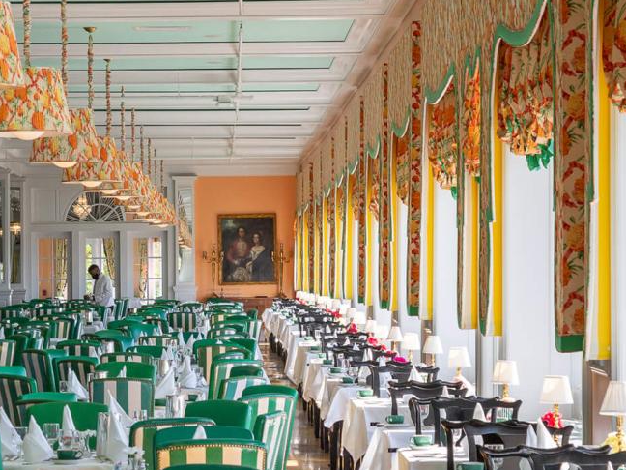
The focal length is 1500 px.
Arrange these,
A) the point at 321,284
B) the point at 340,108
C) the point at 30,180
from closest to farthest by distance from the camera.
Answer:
the point at 340,108
the point at 321,284
the point at 30,180

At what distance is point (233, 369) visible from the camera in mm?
10325

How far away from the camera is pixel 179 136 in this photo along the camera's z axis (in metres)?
28.4

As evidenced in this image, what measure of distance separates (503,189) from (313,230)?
1996 cm

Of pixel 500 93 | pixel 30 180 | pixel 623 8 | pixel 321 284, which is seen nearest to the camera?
pixel 623 8

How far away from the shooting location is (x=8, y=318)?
20.6m

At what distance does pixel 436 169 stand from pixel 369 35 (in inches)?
170

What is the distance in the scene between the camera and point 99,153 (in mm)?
13894

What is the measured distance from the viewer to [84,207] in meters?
33.2

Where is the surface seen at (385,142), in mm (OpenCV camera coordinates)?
(821, -1036, 16877)

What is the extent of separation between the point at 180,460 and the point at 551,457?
4.85 feet

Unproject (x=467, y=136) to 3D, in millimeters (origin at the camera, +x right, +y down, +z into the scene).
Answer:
(1141, -725, 11099)

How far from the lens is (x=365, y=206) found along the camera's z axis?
18630 mm

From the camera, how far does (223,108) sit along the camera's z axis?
24171 mm

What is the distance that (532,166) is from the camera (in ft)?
30.5

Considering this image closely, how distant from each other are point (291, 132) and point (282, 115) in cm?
278

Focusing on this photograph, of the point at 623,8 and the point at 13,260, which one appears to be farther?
the point at 13,260

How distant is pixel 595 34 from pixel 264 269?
92.8 ft

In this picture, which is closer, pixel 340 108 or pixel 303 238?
pixel 340 108

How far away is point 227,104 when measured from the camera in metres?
23.5

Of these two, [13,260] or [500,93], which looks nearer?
[500,93]

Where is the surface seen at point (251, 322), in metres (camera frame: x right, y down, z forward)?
(-0.80, 1.14, 19.57)

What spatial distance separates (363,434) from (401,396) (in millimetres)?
672
